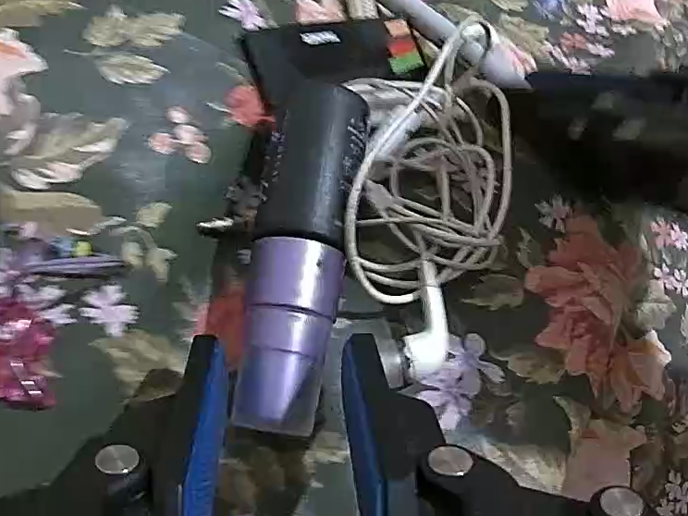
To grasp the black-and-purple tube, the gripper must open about 0.02 metres.
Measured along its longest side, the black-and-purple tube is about 0.07 metres.
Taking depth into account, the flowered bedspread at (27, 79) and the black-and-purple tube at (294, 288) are 0.09 metres apart.
